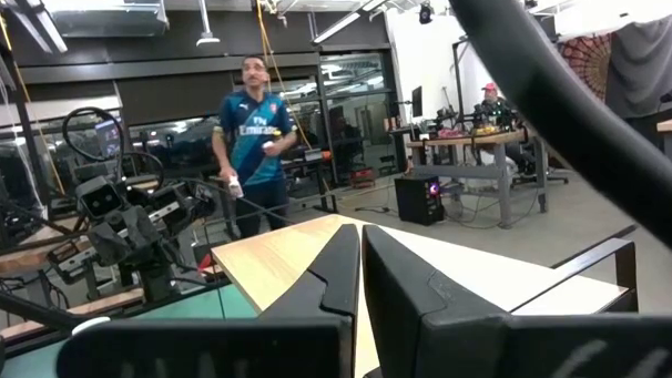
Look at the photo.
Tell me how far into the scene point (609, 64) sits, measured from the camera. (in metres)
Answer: Roughly 2.873 metres.
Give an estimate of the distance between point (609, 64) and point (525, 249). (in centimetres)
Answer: Roughly 170.1 centimetres in a straight line.
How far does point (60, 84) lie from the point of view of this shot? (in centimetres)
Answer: Around 302.1 centimetres.
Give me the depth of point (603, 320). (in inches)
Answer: Depth: 1.4 inches.
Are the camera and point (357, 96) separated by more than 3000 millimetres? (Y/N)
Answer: Y
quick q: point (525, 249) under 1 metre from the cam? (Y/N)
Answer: N
